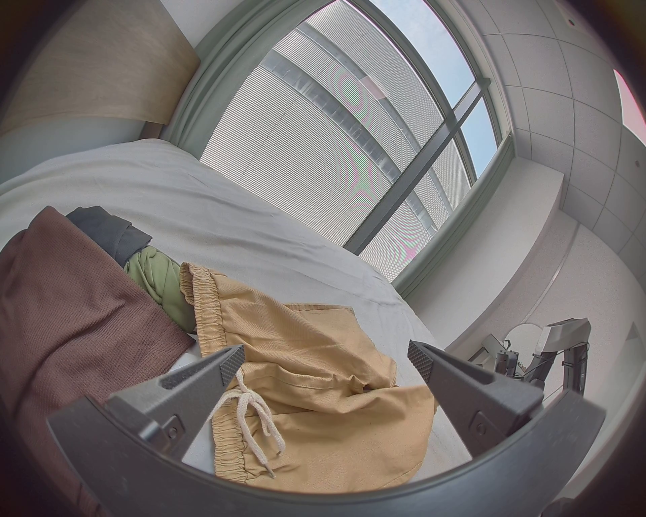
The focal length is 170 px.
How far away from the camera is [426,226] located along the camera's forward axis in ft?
5.57

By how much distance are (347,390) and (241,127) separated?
1.28 metres

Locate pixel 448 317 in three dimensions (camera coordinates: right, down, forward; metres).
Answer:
(1.397, 0.656, 1.624)

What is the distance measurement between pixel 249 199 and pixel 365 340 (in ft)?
2.55

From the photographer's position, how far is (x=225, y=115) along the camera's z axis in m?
0.76

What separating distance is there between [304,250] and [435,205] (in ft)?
5.32

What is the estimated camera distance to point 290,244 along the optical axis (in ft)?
2.20

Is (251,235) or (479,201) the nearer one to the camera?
(251,235)

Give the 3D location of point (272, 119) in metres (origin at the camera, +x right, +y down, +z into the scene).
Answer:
(-0.315, -0.860, 0.874)

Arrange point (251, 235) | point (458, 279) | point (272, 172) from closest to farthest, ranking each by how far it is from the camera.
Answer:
point (251, 235), point (272, 172), point (458, 279)

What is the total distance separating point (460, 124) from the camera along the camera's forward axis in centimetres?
111.0

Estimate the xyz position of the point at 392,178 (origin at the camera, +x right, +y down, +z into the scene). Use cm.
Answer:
(61.5, -70.9, 140.2)

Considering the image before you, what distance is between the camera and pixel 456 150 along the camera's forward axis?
1.33 metres

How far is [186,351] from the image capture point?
0.15 m

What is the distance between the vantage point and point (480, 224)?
5.435 ft

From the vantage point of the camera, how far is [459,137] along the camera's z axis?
1.22 metres

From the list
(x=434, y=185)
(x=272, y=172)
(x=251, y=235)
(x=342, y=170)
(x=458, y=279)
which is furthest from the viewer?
(x=458, y=279)

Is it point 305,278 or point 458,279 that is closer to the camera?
point 305,278

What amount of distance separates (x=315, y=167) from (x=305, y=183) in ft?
0.45

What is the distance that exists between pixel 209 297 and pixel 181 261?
14.8 cm

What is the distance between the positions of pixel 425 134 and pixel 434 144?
123 millimetres

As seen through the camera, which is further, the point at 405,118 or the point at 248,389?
the point at 405,118

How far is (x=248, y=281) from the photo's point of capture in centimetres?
34.1
